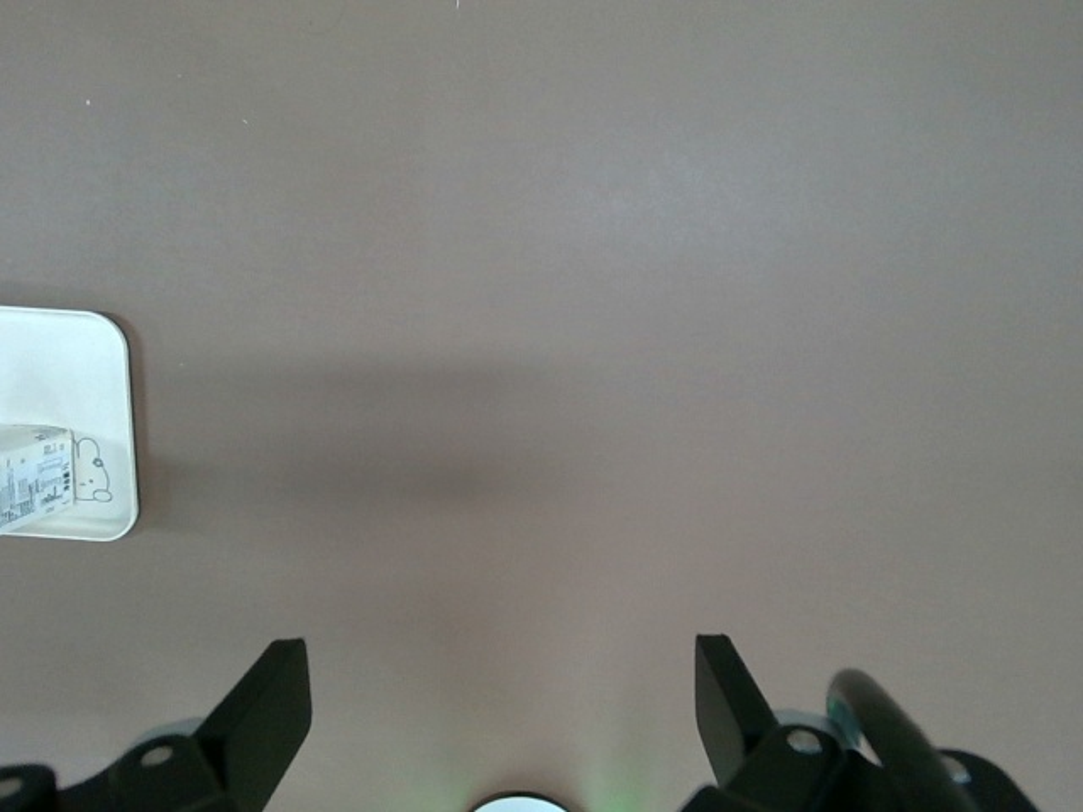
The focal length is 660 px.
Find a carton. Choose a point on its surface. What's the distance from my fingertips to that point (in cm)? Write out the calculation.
Where the fingertips would meet: at (502, 647), depth ≈ 16.4 cm
Carton: at (39, 481), depth ≈ 57.2 cm
Forward = object depth - fingertip depth = 57.2 - 16.4 = 40.8 cm
Right of the fingertips ≈ -43.6 cm
Down from the fingertips ≈ 0.4 cm
Total distance = sqrt(forward^2 + right^2 + down^2) = sqrt(40.8^2 + (-43.6)^2 + 0.4^2) = 59.7 cm
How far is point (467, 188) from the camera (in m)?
0.556
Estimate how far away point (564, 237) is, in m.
0.561
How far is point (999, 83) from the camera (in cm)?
52.5
